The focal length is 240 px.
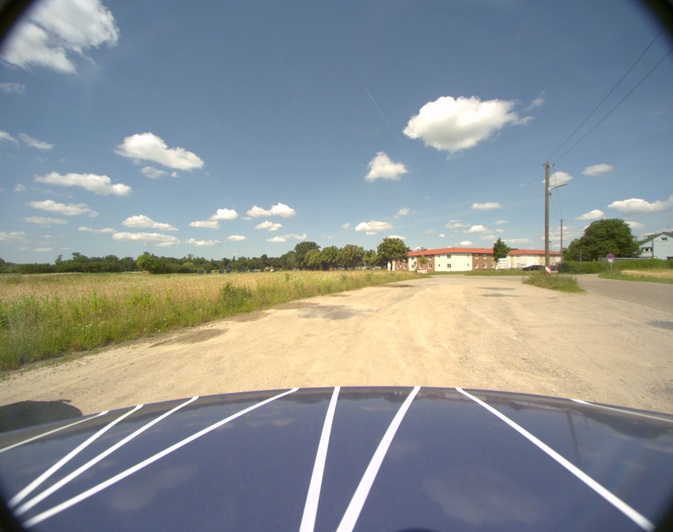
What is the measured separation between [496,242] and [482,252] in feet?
113

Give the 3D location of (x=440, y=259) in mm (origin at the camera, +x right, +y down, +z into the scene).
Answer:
(31609, -2767, 73010)

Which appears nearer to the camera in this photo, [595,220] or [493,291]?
[493,291]

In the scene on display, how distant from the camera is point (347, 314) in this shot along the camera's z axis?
29.0 ft

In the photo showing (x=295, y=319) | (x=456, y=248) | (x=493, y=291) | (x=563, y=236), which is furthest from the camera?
(x=456, y=248)

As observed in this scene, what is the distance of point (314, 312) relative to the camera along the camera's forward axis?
9.40 m

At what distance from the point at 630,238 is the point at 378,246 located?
74170 millimetres

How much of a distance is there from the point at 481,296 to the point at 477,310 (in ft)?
13.3

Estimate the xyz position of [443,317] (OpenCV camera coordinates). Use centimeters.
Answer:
(352, 161, 784)

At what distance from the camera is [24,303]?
5.77 meters

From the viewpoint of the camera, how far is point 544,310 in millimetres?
8456

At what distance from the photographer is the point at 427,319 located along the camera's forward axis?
7637 millimetres

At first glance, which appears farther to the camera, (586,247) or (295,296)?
(586,247)

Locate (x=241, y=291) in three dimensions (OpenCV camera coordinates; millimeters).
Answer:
(-4201, 1009, 10331)

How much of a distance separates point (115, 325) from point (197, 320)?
6.23 ft

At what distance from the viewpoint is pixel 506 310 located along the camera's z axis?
8.73m

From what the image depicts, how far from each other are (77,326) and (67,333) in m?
0.99

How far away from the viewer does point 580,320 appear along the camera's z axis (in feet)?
22.2

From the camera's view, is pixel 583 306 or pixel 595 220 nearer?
pixel 583 306

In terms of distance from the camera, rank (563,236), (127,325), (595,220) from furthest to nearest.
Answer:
1. (595,220)
2. (563,236)
3. (127,325)

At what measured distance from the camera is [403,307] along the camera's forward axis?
9784 mm

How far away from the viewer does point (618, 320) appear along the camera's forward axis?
6.57m

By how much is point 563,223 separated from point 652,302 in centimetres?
4152
